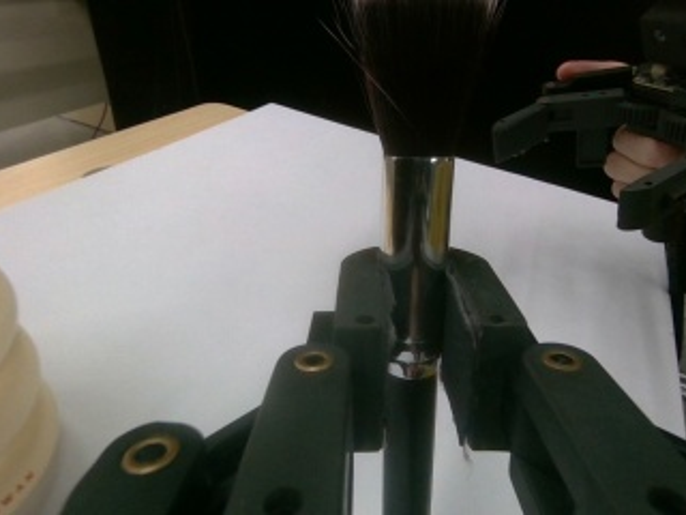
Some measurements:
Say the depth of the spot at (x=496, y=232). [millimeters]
421 millimetres
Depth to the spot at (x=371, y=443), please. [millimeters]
79 millimetres
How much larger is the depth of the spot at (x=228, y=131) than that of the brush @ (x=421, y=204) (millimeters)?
459 millimetres
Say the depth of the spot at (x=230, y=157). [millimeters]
491 millimetres
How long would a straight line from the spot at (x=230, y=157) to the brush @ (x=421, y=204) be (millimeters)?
435 millimetres
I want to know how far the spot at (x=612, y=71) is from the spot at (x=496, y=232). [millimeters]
174 millimetres
